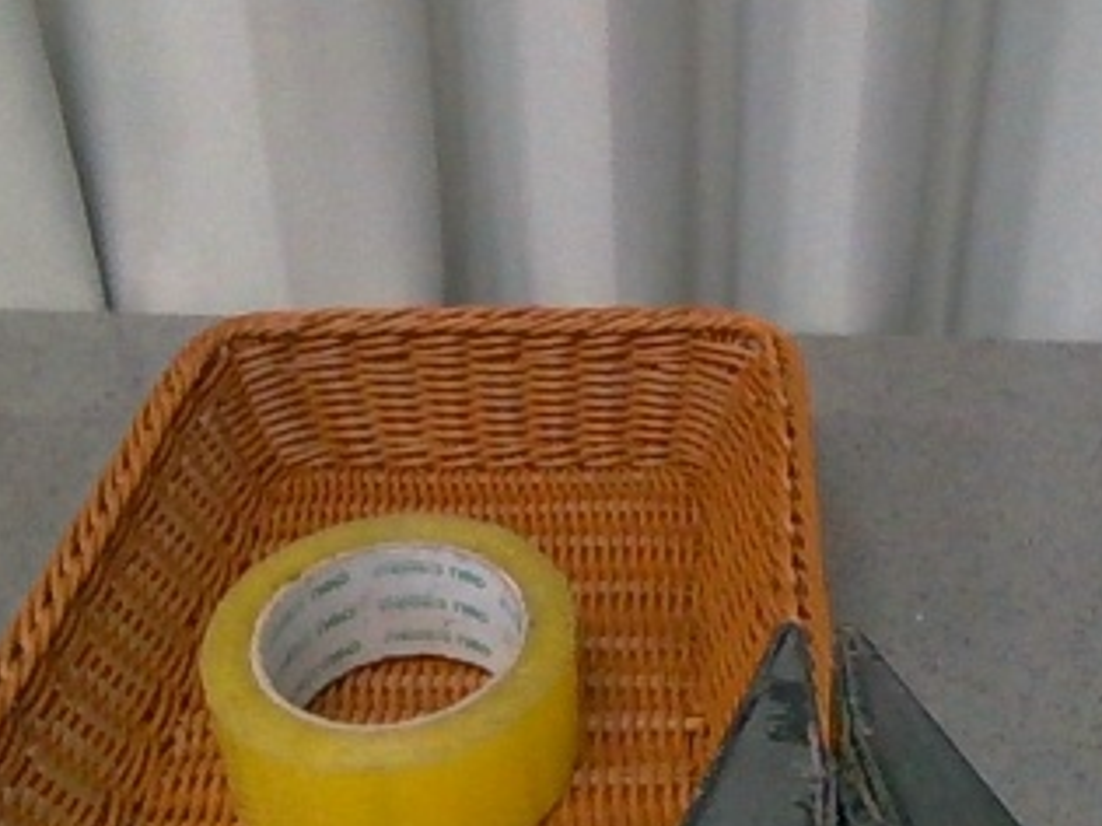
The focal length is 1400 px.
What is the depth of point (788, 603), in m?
0.426
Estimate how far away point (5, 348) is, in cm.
69.0
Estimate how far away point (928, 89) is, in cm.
65.8
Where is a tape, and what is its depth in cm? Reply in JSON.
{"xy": [397, 803], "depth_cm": 37.5}
